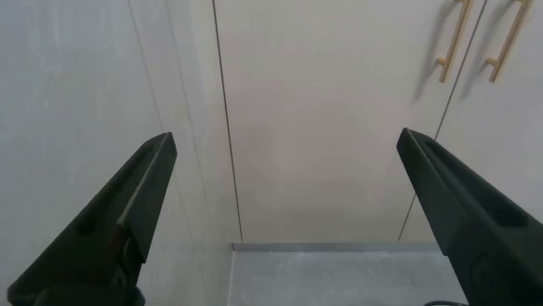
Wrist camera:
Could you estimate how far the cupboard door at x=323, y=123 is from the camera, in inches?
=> It's about 22.7 in away.
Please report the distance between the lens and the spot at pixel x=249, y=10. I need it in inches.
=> The spot at pixel x=249, y=10 sits about 17.8 in away.
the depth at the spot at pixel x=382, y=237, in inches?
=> Somewhere near 31.3 in.
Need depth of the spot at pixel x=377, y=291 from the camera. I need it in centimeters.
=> Roughly 79.8 cm.
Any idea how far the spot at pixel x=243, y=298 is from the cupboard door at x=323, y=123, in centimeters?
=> Roughly 50.1 cm.
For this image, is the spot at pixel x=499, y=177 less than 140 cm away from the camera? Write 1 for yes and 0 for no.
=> 1
